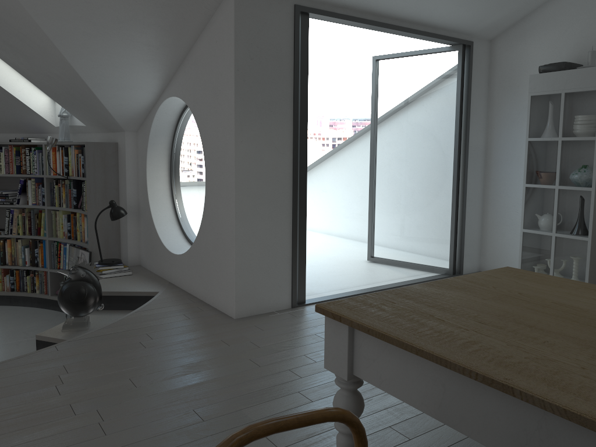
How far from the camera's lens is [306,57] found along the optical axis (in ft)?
13.5

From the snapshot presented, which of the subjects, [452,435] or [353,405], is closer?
[353,405]

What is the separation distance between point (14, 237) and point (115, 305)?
2586 mm

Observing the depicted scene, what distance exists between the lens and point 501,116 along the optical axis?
17.5ft

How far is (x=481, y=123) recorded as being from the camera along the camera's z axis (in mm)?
5429

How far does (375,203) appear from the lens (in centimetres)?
2662

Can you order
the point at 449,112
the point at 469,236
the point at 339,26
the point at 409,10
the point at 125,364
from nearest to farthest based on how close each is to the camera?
the point at 125,364
the point at 409,10
the point at 469,236
the point at 339,26
the point at 449,112

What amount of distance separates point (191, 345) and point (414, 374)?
2339 millimetres

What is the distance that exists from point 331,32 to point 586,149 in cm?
1298

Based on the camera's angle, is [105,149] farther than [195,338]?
Yes

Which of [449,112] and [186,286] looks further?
[449,112]

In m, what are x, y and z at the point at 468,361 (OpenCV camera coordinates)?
(0.39, 0.35, 1.17)

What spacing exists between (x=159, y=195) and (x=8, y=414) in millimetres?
3220

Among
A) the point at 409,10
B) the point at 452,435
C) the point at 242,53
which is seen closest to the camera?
the point at 452,435

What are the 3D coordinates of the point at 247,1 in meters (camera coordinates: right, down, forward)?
(-0.37, -1.50, 3.75)

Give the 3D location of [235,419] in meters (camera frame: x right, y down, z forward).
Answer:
(-0.30, 1.01, 2.45)

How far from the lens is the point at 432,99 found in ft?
84.6

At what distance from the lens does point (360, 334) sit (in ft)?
4.91

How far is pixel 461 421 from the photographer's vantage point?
1.21m

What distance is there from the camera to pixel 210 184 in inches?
164

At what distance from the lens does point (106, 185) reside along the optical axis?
18.8 ft

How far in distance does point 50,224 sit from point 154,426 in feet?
15.2

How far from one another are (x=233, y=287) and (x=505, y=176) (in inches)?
123
